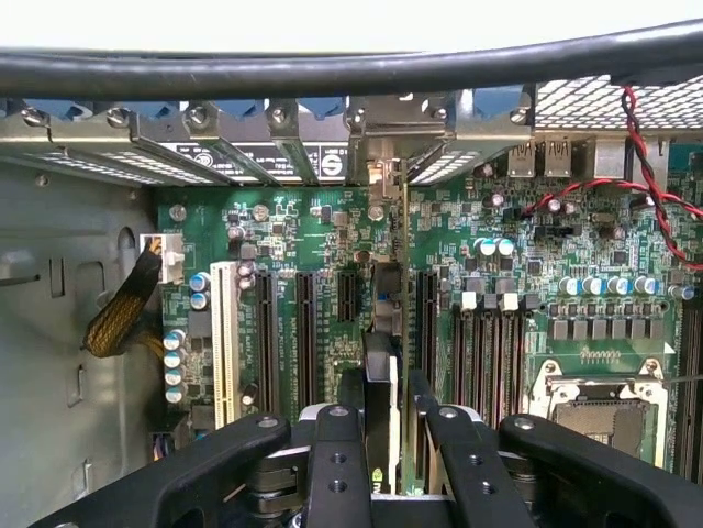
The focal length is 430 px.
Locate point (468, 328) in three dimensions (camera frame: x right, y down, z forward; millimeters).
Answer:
(61, 31, 224)

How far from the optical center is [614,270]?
22.6 centimetres

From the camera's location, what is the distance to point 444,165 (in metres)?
0.152

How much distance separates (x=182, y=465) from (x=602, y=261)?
0.222 metres

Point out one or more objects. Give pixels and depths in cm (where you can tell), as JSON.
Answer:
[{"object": "gpu", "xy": [380, 329]}, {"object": "CPU socket", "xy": [599, 407], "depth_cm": 23.0}]

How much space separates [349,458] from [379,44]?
7.5 centimetres

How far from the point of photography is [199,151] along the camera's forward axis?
0.438ft

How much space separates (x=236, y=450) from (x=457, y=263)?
16.1 centimetres

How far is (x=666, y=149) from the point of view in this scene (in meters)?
0.191

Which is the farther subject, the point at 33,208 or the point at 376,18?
the point at 33,208

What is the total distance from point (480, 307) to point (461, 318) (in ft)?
0.039

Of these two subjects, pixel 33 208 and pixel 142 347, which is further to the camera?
pixel 142 347

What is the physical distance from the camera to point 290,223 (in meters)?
0.222

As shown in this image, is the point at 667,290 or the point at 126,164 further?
the point at 667,290

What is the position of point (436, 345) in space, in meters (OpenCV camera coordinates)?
(0.045, 0.040, 0.224)

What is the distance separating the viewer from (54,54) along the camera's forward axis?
0.068 m

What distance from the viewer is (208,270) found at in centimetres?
22.2

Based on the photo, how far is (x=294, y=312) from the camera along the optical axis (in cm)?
22.4
